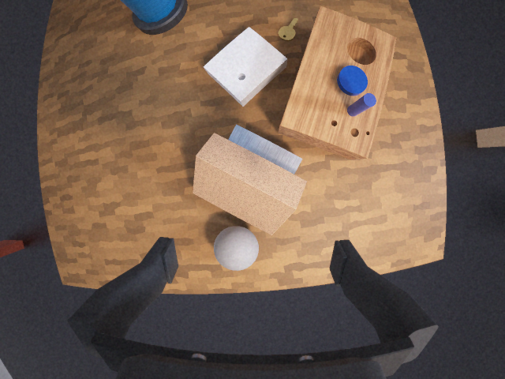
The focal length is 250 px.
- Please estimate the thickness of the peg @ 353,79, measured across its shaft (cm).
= 3.3
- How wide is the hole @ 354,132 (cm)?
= 1.0
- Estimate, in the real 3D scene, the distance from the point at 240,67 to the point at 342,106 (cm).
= 13.4
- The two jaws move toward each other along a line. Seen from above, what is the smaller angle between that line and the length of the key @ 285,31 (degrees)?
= 60
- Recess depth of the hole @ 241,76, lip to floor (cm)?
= 1.0
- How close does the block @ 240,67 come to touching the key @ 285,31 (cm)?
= 2.7
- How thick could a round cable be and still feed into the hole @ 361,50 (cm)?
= 3.6
